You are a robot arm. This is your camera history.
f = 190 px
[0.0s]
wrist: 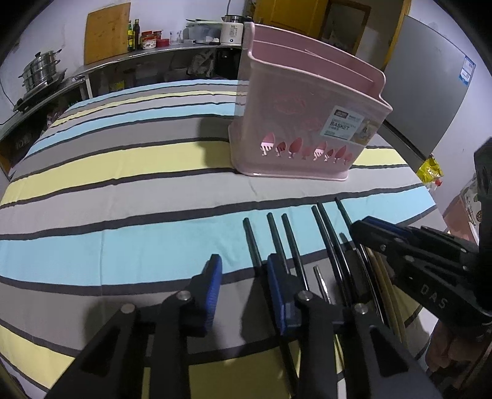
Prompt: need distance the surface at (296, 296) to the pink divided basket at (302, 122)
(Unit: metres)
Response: 0.132m

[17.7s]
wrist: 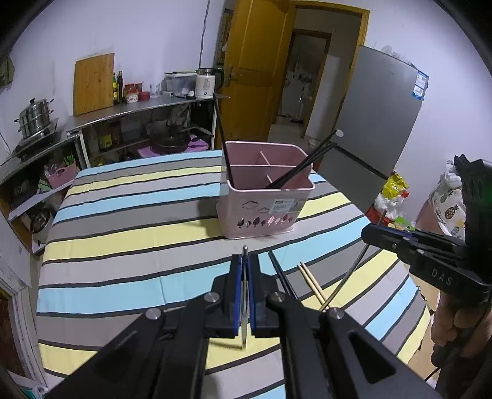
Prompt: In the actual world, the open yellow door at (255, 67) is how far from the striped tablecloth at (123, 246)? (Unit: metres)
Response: 1.810m

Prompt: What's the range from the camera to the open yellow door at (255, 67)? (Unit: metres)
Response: 1.389m

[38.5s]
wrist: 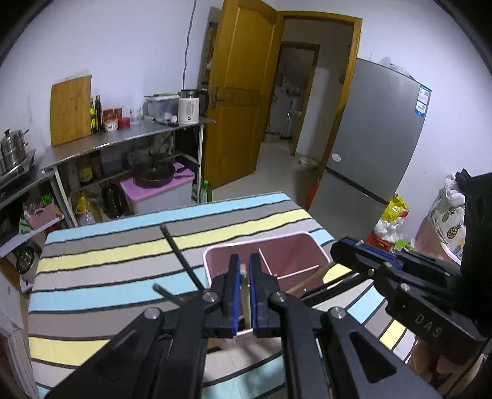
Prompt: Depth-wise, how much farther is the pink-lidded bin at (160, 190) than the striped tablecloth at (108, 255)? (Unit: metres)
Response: 0.879m

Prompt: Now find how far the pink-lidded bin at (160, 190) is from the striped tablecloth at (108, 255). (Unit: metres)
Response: 0.950m

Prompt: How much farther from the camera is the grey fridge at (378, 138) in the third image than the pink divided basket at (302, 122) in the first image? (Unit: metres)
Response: 0.671m

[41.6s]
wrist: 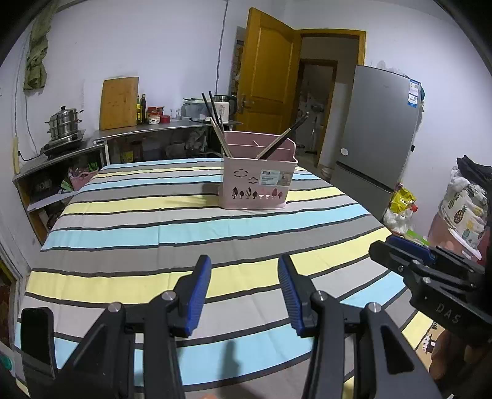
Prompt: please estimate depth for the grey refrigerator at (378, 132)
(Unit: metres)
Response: 0.912m

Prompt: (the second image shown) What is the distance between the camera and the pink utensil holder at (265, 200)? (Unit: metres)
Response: 0.287m

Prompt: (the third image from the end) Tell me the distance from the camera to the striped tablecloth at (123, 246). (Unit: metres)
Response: 0.275m

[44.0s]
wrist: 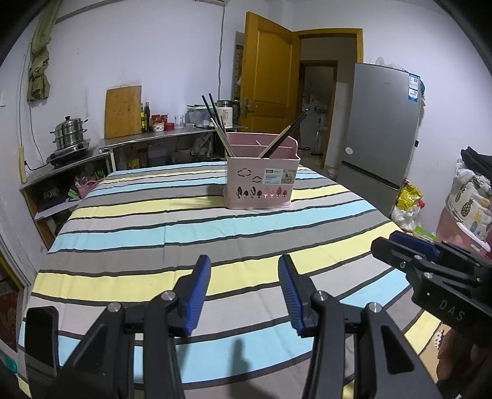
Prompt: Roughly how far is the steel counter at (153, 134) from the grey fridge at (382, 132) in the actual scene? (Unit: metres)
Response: 1.553m

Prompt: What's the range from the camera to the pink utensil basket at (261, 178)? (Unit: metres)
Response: 0.366m

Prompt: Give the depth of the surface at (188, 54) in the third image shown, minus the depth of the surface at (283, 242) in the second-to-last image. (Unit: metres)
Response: 0.828m

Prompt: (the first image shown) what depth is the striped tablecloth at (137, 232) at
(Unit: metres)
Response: 0.126m

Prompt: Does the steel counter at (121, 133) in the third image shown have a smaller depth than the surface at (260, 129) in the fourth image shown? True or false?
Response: true

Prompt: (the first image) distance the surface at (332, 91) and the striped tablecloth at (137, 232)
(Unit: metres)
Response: 0.184m

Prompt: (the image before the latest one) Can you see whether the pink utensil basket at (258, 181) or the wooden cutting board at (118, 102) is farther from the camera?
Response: the wooden cutting board

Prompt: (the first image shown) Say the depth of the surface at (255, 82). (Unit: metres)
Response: 0.112m

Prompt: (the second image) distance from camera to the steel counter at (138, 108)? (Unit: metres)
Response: 0.913m

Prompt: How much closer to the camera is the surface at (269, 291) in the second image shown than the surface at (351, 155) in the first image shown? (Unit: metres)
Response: 0.093m

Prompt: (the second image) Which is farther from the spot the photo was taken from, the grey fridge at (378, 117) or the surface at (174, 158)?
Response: the grey fridge at (378, 117)

